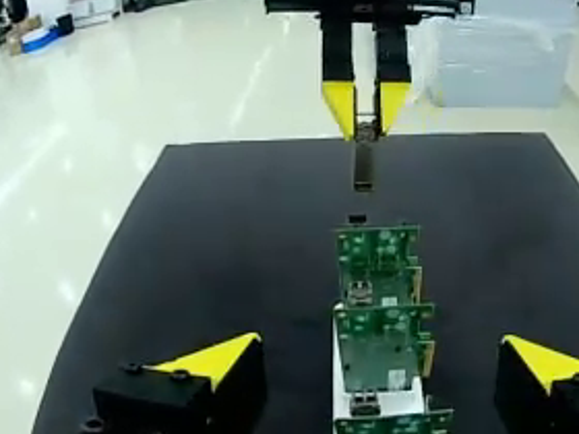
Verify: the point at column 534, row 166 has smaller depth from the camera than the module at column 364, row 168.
No
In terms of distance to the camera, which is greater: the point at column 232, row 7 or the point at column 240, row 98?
The point at column 232, row 7
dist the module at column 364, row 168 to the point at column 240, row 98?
2.61 metres
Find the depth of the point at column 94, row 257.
1.77 metres
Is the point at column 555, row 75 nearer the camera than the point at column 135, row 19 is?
Yes
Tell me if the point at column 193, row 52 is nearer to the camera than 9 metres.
Yes
